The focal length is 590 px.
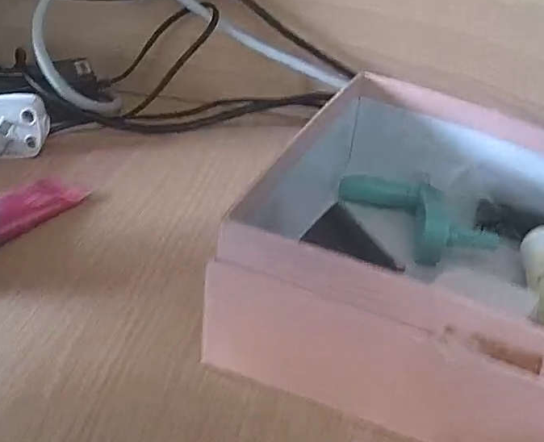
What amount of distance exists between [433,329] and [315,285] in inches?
1.61

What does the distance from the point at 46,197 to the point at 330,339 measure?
19.7 cm

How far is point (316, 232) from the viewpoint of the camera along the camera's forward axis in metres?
0.239

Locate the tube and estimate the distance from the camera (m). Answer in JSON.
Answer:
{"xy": [22, 213], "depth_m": 0.303}

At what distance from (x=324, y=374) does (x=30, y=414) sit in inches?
4.37

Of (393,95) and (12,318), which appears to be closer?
(12,318)

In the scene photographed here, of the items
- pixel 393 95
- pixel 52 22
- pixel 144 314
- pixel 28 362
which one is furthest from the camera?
pixel 52 22

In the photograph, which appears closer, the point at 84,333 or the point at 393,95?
the point at 84,333

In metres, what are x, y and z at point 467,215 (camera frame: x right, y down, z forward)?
(0.112, -0.006, 0.334)

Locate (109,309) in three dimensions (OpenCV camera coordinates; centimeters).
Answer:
(-7.2, 3.8, 25.7)

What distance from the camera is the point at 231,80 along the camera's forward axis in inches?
17.33

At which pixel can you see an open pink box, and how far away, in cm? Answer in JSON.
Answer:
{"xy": [405, 352], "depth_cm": 19.3}

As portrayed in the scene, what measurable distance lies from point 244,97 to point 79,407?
29.0 centimetres

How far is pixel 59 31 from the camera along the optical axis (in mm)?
446

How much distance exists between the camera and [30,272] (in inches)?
10.82

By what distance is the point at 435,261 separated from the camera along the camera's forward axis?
30.0 centimetres

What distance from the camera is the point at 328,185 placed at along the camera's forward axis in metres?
0.326

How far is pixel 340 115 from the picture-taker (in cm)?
32.2

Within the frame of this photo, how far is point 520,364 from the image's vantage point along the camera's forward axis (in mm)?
177
